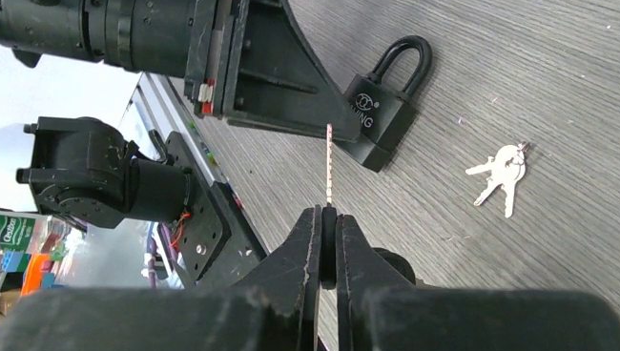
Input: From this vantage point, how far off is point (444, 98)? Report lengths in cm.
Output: Close to 25.3 centimetres.
